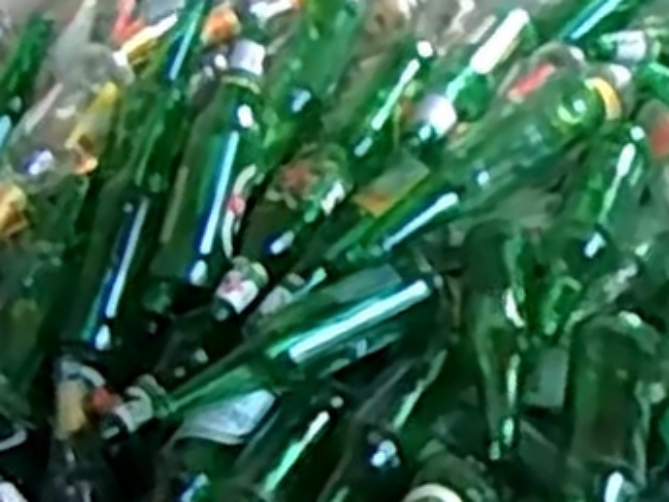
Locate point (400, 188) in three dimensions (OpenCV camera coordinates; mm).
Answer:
(58, -55, 1235)

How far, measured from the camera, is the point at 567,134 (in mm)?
1267

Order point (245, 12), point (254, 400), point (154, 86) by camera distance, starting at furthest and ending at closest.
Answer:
point (245, 12)
point (154, 86)
point (254, 400)

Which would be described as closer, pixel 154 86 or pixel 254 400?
pixel 254 400

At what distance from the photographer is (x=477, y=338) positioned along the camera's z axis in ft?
3.890

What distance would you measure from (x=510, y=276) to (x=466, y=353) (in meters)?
0.083

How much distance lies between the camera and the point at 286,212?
1241 millimetres

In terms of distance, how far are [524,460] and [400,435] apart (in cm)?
11.2

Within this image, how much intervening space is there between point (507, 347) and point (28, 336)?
0.422 meters

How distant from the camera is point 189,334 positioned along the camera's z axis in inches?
49.03

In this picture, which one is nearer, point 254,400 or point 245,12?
point 254,400

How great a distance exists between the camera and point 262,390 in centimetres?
115.8

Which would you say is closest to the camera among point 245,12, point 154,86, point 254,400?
point 254,400

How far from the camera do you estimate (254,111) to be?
1.275 metres

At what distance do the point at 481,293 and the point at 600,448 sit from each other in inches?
7.40

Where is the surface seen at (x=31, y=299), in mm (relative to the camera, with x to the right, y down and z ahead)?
(-269, 43, 1239)

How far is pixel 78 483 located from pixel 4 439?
77 millimetres

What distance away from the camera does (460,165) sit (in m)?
1.230

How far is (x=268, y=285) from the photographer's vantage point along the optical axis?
3.950 feet

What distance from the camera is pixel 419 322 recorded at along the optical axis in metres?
1.246

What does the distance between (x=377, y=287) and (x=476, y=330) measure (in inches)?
3.64

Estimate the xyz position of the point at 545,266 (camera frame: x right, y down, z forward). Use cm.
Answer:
(18.1, 1.3, 120.4)
